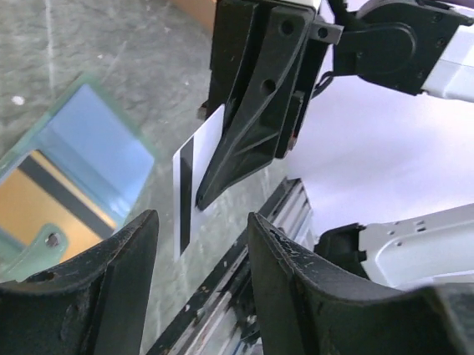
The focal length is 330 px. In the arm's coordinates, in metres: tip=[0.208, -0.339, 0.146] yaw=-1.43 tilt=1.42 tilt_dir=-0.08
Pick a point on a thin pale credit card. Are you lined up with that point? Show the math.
Thin pale credit card: at (36, 196)
Where the gripper would land, going straight down: (65, 253)
Gap right in the picture ≈ -0.021 m
Gap up in the picture ≈ 0.034 m
Picture right, in the arm's axes = (cos(yaw), sin(yaw)) = (cos(-1.43), sin(-1.43)) = (0.140, -0.990)
Picture up, in the arm's axes = (-sin(yaw), cos(yaw)) = (0.990, 0.140)
Move = gap right × picture right + gap up × picture up = -0.021 × (0.140, -0.990) + 0.034 × (0.990, 0.140) = (0.031, 0.026) m
Target = tip + move = (0.208, -0.339) + (0.031, 0.026) = (0.239, -0.313) m
Length of the move = √(0.031² + 0.026²) = 0.040 m
Lined up (within 0.02 m)? 0.040 ≥ 0.02, so no
